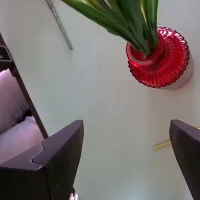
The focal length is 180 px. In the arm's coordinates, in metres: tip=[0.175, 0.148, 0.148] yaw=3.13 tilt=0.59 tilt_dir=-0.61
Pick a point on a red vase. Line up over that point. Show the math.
Red vase: at (160, 54)
Spot straight below the gripper: (177, 107)
Gap right in the picture ≈ 0.007 m, ignoring height (the point only appears left of the landing spot because of the viewpoint)
Gap up in the picture ≈ 0.049 m
Picture right, in the arm's axes = (cos(yaw), sin(yaw)) = (cos(3.13), sin(3.13)) = (-1.000, 0.012)
Picture up, in the arm's axes = (-sin(yaw), cos(yaw)) = (-0.012, -1.000)
Move = gap right × picture right + gap up × picture up = 0.007 × (-1.000, 0.012) + 0.049 × (-0.012, -1.000) = (-0.008, -0.049) m
Target = tip + move = (0.175, 0.148) + (-0.008, -0.049) = (0.167, 0.099) m
Distance to move = √((-0.008)² + (-0.049)²) = 0.050 m
Lined up already (within 0.02 m)? 0.050 ≥ 0.02, so no
